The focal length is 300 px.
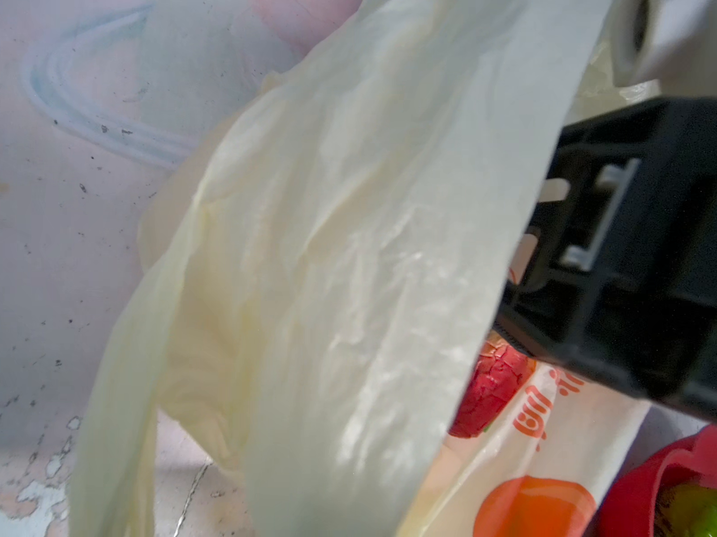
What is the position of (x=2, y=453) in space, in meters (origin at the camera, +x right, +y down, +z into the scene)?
(-0.142, 0.069, 0.102)

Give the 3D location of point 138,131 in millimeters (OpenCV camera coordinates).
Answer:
(-110, -64, 140)

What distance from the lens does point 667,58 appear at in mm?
74

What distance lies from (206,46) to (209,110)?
0.04m

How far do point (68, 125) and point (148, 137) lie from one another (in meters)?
0.03

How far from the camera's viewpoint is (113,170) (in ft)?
0.43

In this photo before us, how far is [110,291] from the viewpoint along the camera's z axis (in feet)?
0.41

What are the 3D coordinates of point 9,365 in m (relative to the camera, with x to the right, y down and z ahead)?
(-0.142, 0.037, 0.106)

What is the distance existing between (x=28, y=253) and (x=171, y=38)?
4.81 inches

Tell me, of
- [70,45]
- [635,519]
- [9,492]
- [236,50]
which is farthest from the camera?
[635,519]

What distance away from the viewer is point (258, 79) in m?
0.17

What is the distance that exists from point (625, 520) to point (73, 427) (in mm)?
328

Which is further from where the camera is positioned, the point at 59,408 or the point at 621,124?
the point at 59,408

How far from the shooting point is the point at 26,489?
4.09 inches

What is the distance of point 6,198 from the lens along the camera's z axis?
0.11 metres

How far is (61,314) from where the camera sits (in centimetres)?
11.6

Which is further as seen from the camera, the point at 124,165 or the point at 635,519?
the point at 635,519

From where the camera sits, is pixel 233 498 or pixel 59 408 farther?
pixel 233 498

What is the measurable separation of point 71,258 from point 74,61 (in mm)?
89

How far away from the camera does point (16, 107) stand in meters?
0.12

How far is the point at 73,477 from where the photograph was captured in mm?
106

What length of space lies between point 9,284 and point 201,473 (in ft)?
0.37

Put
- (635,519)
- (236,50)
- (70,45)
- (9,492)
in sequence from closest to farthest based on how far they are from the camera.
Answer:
(9,492) → (70,45) → (236,50) → (635,519)
